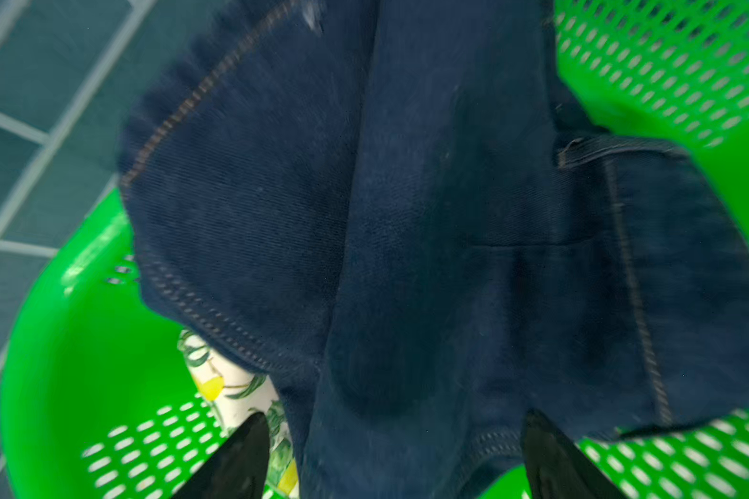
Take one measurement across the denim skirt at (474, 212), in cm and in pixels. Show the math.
Actual size ~ 23.3 cm
Edge pixels: (127, 212), (728, 212)
Size in pixels = 728 - 127 = 601 px
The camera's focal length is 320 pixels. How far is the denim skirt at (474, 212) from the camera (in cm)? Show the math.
Distance from the camera = focal length * actual size / size in pixels = 320 * 23.3 / 601 = 12.4 cm
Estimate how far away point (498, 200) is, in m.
0.146
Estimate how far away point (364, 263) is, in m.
0.108
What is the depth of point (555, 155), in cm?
17.1
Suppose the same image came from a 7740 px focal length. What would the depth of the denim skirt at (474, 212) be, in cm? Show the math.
Distance from the camera = focal length * actual size / size in pixels = 7740 * 23.3 / 601 = 300.1 cm
